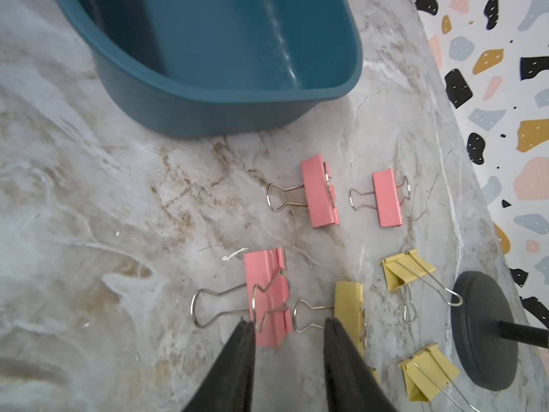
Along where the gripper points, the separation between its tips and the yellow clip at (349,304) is 6.3 centimeters.
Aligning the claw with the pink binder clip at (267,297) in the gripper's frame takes 1.5 centimeters to the left and 3.1 centimeters down.
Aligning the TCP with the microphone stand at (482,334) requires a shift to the right.
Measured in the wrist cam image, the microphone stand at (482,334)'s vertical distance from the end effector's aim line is 14.6 centimeters down.
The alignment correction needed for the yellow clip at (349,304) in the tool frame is 4.2 centimeters to the right and 6.0 centimeters down.
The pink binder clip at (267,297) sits 14.8 centimeters from the camera.
